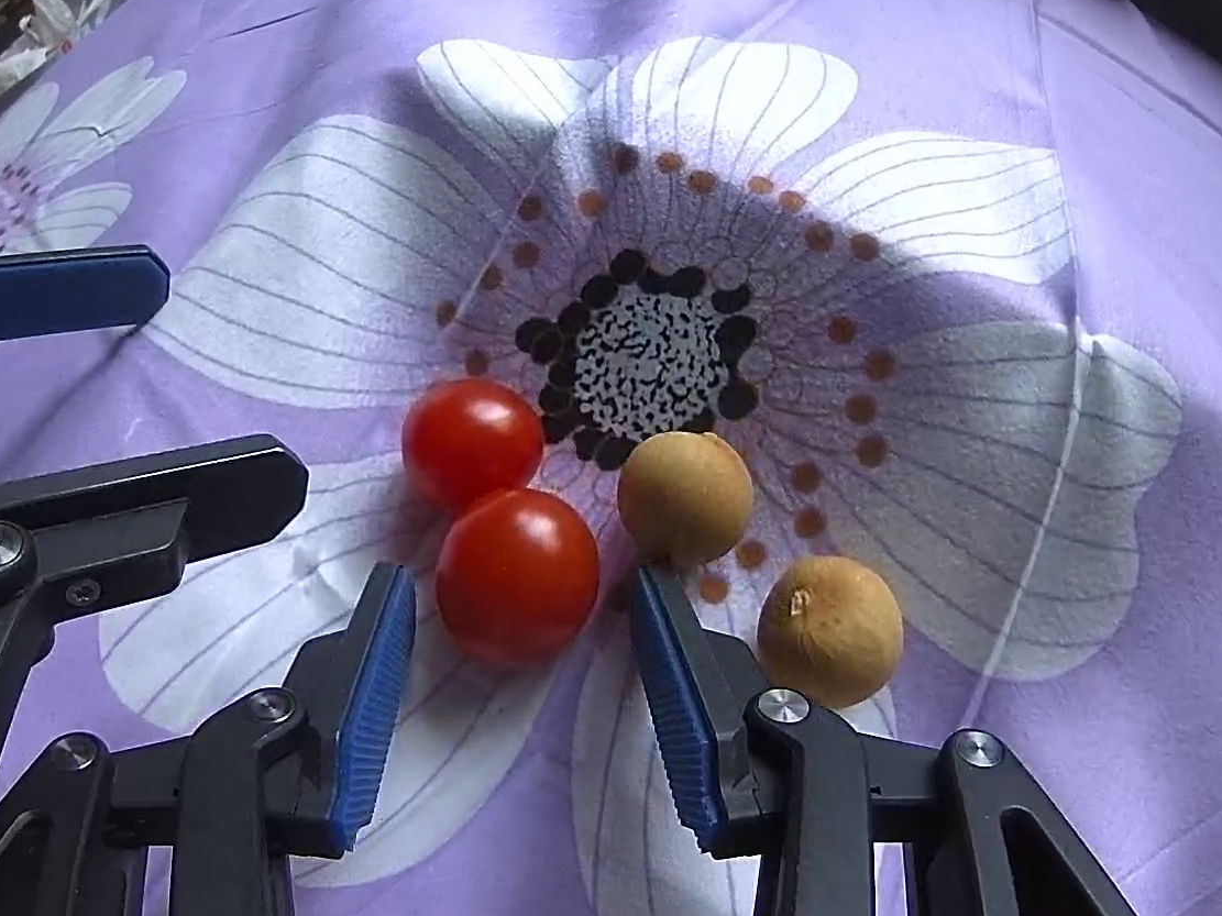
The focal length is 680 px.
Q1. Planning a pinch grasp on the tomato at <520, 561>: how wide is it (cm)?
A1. 2.7 cm

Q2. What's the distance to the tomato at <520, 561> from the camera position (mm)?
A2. 106 mm

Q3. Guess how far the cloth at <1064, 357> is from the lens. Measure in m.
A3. 0.102 m

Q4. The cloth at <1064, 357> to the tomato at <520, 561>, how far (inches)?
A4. 4.5 in

